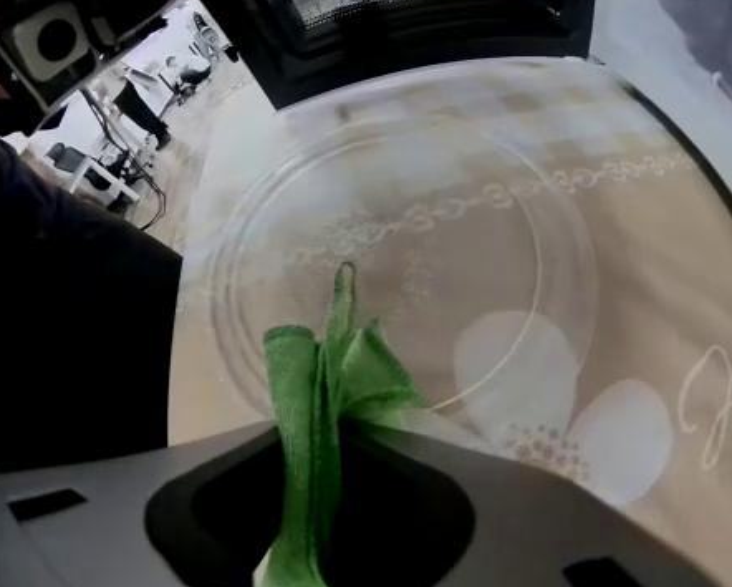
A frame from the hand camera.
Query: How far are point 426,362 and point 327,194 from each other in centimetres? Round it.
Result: approximately 14 centimetres
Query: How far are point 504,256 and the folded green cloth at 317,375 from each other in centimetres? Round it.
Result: approximately 11 centimetres
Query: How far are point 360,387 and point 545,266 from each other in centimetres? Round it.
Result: approximately 11 centimetres
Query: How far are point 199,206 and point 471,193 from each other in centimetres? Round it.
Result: approximately 28 centimetres
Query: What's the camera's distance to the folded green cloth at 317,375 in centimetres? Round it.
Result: approximately 10 centimetres
